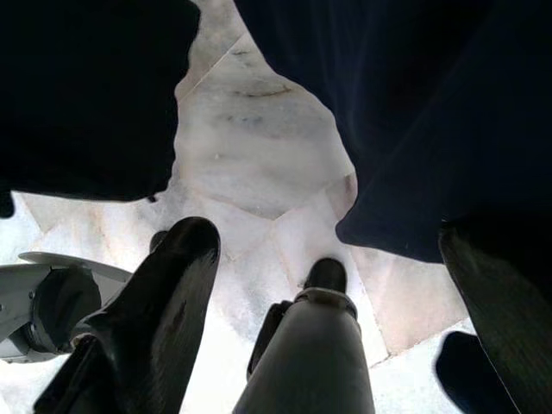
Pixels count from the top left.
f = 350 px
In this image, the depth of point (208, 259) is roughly 9 cm.
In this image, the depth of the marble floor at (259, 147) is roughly 64 cm.
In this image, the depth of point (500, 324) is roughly 8 cm.
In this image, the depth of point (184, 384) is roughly 8 cm.
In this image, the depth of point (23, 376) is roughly 73 cm.
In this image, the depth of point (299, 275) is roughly 62 cm.
